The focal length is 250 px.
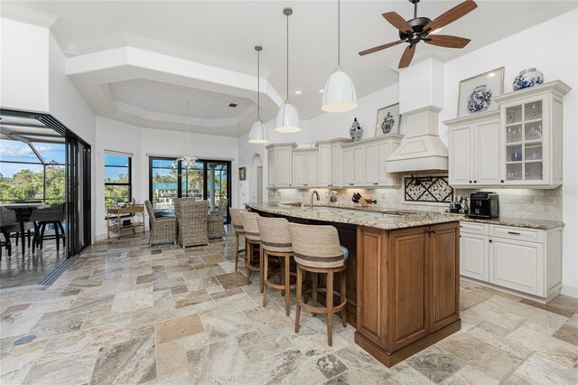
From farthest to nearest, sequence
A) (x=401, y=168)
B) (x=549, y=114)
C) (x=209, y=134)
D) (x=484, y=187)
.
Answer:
(x=209, y=134)
(x=401, y=168)
(x=484, y=187)
(x=549, y=114)

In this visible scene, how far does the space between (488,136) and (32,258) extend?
7.63 metres

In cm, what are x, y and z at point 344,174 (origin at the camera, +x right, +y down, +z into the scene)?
(130, -41, 594)

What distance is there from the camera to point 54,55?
3484 millimetres

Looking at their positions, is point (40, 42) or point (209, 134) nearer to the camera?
point (40, 42)

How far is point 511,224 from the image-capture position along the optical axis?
304 centimetres

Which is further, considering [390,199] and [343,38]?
[390,199]

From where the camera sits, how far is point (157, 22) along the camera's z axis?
3.30 meters

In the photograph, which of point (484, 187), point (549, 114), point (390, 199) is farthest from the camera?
point (390, 199)

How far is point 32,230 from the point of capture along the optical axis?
5809 mm

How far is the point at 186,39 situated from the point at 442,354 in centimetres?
474

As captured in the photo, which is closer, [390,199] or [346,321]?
[346,321]

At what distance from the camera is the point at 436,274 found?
215cm

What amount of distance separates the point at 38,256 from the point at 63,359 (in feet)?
12.9

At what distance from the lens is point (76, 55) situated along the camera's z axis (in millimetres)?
3920

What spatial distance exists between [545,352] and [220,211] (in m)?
5.51

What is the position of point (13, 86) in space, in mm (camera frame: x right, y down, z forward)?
(-3339, -1284, 3076)

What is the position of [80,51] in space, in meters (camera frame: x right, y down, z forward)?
(-3.15, -2.13, 3.85)

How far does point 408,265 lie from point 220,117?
713 cm

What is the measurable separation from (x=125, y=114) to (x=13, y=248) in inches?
145

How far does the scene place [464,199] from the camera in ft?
12.8

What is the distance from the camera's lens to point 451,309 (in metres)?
2.29

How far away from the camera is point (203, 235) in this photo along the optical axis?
5.66 metres
